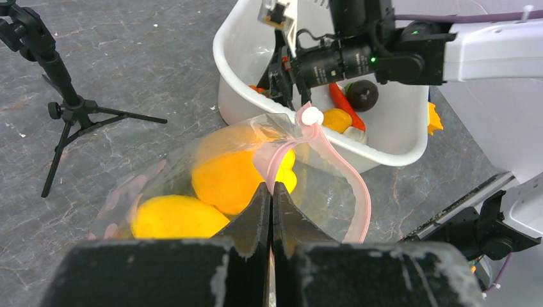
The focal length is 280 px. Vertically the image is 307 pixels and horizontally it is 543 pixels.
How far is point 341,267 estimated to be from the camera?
0.03m

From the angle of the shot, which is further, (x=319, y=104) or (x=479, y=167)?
(x=479, y=167)

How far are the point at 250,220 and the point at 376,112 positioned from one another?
53.5cm

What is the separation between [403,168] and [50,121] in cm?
62.0

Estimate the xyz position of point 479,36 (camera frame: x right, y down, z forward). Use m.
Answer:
(0.208, -0.121, 0.279)

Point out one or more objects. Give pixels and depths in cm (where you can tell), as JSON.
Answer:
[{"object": "white plastic tub", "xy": [390, 150]}, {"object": "zip-top bag", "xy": [330, 192]}, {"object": "grey veined worktop", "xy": [147, 57], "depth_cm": 48.4}, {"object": "pink zipper strip", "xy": [346, 165]}]

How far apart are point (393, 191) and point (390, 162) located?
7.91 inches

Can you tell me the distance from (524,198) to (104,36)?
0.71 m

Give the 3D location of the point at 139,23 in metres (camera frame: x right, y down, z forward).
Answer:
(-0.252, -0.243, 0.508)

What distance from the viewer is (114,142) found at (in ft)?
1.34

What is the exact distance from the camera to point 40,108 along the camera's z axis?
394 millimetres

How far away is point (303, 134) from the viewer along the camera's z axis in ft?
0.71

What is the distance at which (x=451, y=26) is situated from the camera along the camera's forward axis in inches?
12.01

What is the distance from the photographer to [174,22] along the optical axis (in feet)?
1.75

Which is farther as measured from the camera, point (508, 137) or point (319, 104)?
point (508, 137)

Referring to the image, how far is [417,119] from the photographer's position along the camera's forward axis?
44.7 centimetres

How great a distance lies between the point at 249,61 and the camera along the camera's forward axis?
54.7cm

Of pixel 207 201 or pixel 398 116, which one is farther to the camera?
pixel 398 116
